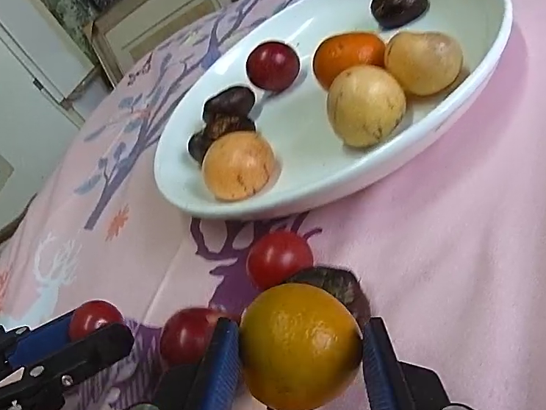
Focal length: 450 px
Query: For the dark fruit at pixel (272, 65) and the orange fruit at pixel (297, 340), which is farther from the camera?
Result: The dark fruit
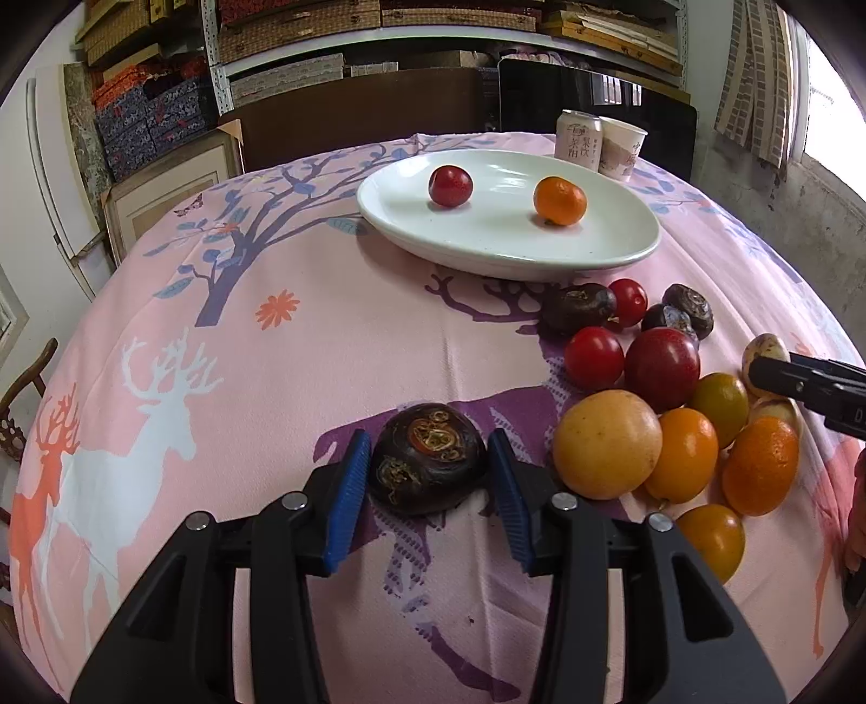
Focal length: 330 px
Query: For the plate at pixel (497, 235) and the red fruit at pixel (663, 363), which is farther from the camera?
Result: The plate
